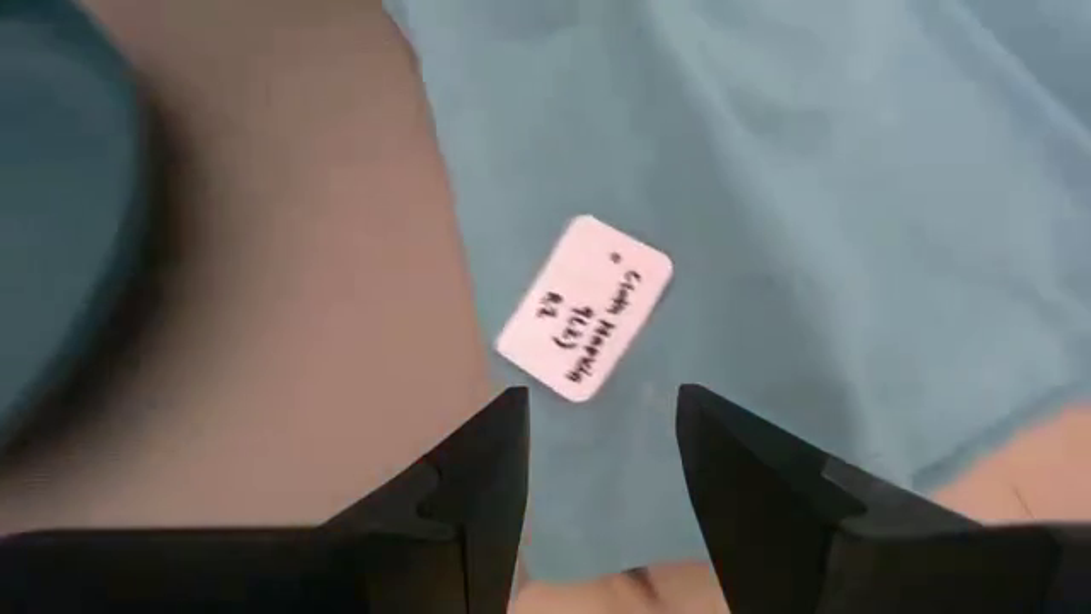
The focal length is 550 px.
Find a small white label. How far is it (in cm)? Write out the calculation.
Location: (577, 321)
Edge pixels: (539, 379), (630, 237)
Span in the image = √((630 − 539)² + (379 − 237)²) = 169 px
True span ≈ 5.2 cm
Depth = focal length × true span ÷ span in the image = 550 × 5.2 ÷ 169 = 16.9 cm
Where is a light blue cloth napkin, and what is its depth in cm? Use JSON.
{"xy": [836, 145], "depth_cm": 17.2}
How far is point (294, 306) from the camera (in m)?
0.18
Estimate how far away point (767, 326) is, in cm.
16.0
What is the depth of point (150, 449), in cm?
17.1
